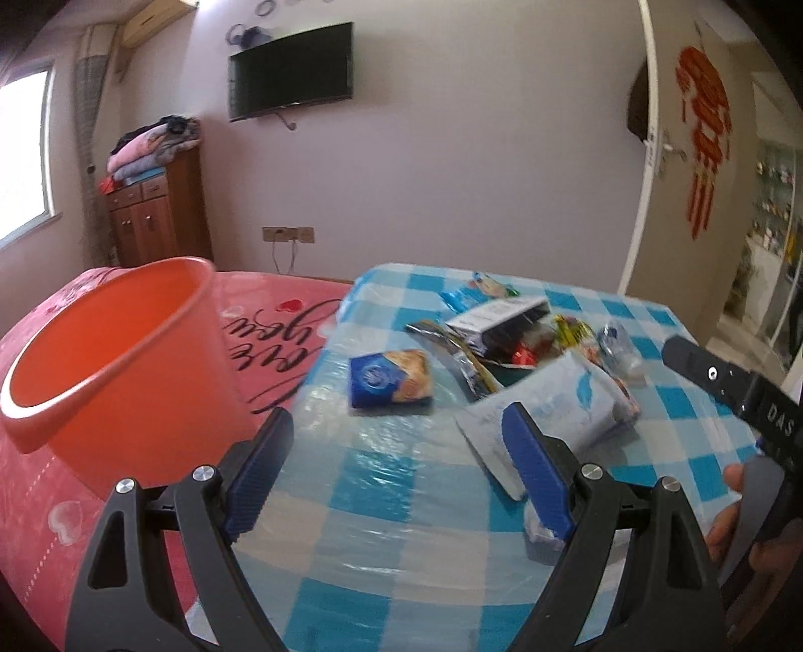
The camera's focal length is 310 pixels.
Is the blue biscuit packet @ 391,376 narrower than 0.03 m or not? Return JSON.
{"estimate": false}
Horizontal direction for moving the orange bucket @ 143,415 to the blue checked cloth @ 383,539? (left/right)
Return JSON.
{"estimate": "right"}
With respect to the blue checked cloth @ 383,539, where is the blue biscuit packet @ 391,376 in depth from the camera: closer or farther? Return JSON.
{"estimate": "farther"}
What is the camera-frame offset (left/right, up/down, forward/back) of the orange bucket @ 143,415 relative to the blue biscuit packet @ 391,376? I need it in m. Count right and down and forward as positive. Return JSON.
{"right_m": -0.132, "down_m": 0.003, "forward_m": -0.154}
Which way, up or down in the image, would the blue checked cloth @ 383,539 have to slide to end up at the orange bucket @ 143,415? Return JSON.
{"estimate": "up"}
